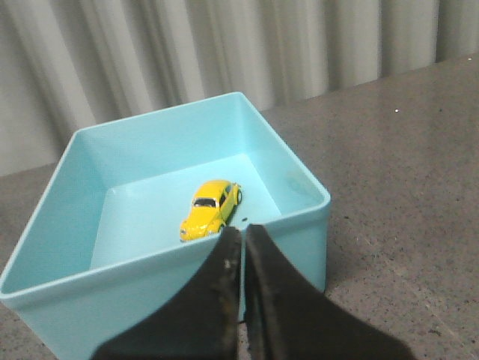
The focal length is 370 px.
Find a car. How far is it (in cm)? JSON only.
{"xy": [215, 200], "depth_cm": 40.9}
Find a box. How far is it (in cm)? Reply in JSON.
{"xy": [99, 259], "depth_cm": 40.9}
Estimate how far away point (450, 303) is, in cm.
29.9
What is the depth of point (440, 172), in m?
0.459
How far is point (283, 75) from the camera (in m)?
0.772
